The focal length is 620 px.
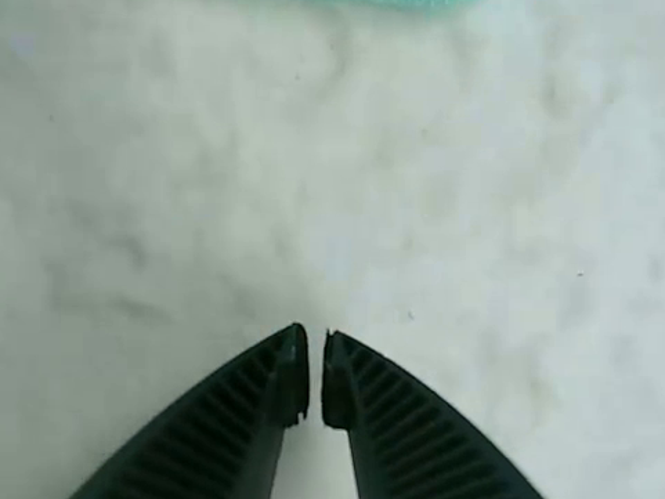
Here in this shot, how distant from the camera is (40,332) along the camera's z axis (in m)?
0.164

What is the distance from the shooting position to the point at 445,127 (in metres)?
0.175

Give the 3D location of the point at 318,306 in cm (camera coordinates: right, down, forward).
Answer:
(-0.4, 1.5, 16.7)

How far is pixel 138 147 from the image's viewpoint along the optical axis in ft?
0.564

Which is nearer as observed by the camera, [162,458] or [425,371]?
[162,458]

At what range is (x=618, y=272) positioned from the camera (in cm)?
17.3

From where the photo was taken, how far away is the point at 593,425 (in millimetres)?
171

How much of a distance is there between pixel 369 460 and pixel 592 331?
3.95 inches

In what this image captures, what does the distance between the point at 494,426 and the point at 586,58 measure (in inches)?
4.12

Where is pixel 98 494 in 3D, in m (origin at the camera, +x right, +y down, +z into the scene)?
(-0.034, 0.036, 0.091)

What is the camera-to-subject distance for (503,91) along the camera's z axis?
0.563ft

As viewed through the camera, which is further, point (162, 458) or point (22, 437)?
point (22, 437)

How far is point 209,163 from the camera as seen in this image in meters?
0.172

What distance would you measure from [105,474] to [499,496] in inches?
2.32

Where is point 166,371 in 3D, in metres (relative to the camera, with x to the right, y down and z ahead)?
(-0.043, 0.032, 0.163)

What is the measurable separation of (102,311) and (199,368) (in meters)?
0.029

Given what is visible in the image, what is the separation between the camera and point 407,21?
17.7cm

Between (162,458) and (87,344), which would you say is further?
(87,344)

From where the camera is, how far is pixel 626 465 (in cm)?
17.3

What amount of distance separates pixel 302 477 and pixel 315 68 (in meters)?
0.110

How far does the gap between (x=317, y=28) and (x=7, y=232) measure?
0.324ft
